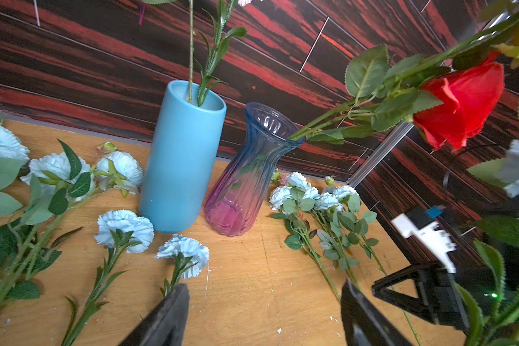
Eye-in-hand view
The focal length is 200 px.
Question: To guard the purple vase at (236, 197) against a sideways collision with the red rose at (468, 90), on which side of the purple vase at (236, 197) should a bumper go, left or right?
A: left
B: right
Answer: B

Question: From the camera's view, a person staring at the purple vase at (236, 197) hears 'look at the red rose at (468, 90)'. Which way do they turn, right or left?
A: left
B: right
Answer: B

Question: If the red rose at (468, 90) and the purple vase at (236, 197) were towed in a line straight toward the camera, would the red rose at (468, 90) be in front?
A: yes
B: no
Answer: A

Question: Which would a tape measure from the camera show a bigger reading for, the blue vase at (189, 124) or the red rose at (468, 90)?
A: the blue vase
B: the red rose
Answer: A

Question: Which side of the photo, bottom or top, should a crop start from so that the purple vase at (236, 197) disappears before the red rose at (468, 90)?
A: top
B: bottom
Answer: B

